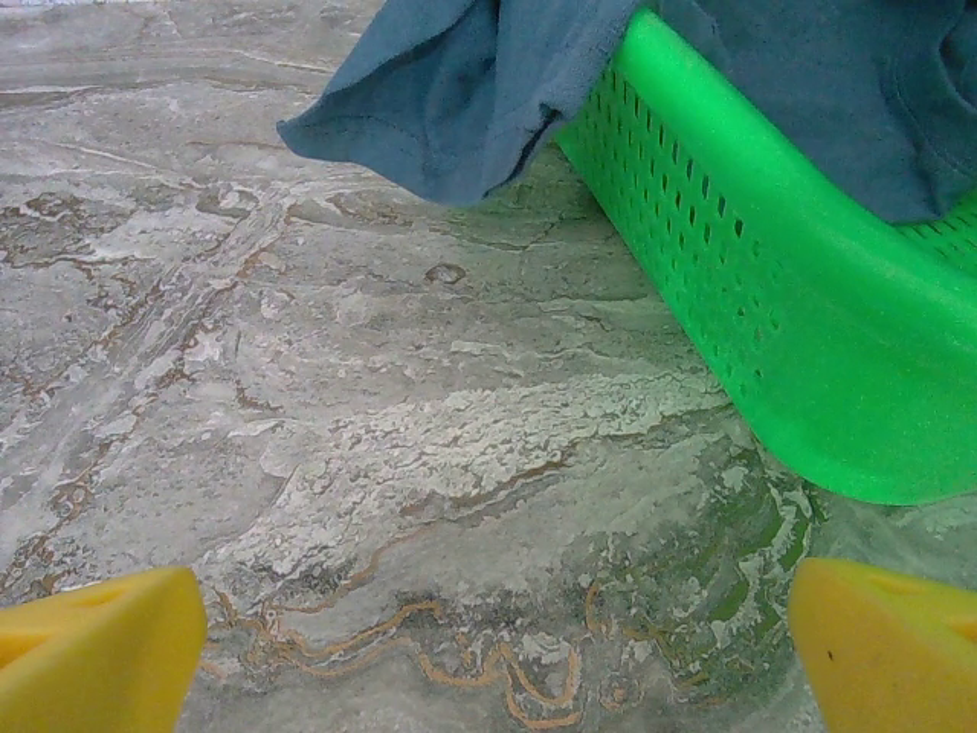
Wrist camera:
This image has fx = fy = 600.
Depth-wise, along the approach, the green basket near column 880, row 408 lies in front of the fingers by 26 millimetres.
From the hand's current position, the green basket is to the right.
